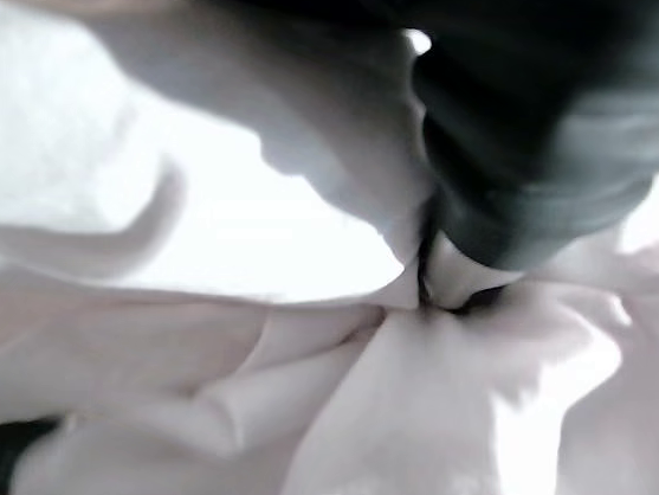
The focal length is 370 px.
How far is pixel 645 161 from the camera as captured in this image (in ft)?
0.21

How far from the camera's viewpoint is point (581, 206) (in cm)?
7.1

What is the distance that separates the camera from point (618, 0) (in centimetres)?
4.4

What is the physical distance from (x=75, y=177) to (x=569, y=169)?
0.09m

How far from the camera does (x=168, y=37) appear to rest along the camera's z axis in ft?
0.26

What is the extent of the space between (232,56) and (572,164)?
0.07 metres

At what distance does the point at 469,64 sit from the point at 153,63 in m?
0.06

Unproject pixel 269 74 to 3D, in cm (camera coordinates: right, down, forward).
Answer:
(-1.2, -3.6, 7.9)

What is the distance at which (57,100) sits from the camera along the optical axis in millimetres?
76

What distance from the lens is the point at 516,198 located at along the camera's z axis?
2.82 inches

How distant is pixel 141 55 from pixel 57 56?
0.60 inches

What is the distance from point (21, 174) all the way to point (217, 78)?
0.143 feet

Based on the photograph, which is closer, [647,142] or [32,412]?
[647,142]

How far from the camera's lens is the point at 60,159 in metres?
0.08

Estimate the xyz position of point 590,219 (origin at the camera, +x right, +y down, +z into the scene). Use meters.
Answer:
(0.053, -0.006, 0.074)

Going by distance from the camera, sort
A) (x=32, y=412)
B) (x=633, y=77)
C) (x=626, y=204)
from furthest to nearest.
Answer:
(x=32, y=412) → (x=626, y=204) → (x=633, y=77)

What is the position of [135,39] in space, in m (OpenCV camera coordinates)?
(-0.039, -0.042, 0.078)

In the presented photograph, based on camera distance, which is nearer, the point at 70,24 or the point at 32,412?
the point at 70,24

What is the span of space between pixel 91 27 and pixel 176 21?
16 mm

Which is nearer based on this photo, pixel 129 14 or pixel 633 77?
pixel 633 77

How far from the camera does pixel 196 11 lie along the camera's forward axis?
81 mm

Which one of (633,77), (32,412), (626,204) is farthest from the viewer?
(32,412)

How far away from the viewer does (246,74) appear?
7.9cm
